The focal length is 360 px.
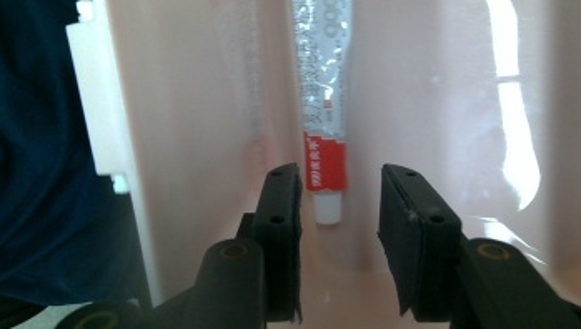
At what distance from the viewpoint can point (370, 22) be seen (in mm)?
179

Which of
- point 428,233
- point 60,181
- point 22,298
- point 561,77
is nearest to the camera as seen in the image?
point 428,233

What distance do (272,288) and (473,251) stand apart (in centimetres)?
4.1

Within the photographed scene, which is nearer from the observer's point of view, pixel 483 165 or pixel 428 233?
pixel 428 233

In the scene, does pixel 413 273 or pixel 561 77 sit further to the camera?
pixel 561 77

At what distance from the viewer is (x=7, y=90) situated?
250 mm

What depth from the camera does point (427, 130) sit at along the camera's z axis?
0.180 metres

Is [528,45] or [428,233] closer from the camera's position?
[428,233]

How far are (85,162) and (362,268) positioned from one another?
20.7 cm

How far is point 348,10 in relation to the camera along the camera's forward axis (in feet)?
0.572

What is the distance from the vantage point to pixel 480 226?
0.594 feet

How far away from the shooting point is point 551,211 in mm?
170

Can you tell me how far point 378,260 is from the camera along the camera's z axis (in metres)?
0.202

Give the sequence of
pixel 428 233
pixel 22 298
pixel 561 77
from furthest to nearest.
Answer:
pixel 22 298 → pixel 561 77 → pixel 428 233

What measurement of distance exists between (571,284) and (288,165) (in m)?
0.166

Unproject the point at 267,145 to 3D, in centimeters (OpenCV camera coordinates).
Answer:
(-1.2, -1.0, 19.3)

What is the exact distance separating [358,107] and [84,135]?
197mm

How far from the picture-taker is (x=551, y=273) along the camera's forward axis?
0.175 meters

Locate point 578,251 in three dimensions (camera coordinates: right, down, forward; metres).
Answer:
(0.142, 0.043, 0.169)

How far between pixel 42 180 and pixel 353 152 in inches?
8.95

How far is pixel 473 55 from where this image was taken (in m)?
0.169

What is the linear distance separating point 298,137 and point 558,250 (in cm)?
14.2

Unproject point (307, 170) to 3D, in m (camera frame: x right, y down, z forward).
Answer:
(0.009, 0.003, 0.183)
